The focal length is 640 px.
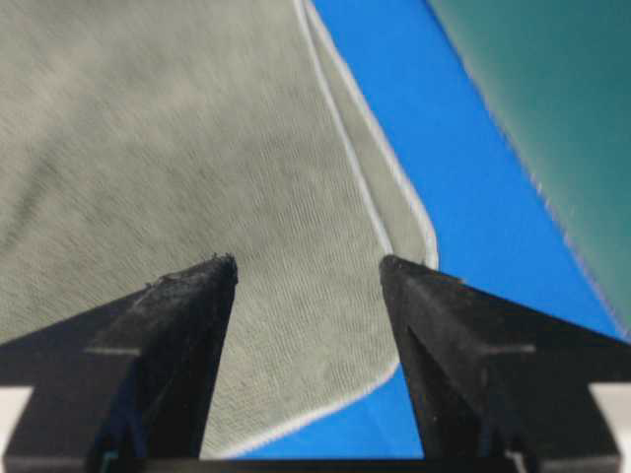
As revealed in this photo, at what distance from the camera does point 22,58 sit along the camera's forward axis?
29.3cm

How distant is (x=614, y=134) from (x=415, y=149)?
9.8 centimetres

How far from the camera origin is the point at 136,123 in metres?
0.293

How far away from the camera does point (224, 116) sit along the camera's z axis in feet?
0.984

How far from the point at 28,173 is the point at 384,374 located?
0.182 metres

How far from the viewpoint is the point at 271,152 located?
0.300 metres

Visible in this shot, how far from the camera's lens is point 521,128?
0.342 m

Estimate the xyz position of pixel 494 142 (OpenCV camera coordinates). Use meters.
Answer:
(0.095, -0.054, 0.336)

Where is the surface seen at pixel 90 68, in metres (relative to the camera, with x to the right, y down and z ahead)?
(-0.102, -0.082, 0.296)

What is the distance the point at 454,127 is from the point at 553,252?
82 mm

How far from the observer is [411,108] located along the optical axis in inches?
12.96

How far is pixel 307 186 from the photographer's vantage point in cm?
29.8

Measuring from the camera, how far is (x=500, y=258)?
0.319 metres

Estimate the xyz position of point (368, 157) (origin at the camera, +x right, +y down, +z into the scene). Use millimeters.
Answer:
(27, -43, 313)

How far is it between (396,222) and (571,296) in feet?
0.324

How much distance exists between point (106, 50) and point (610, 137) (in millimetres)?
248

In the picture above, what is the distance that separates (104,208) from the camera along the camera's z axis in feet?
0.927

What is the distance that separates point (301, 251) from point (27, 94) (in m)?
0.142
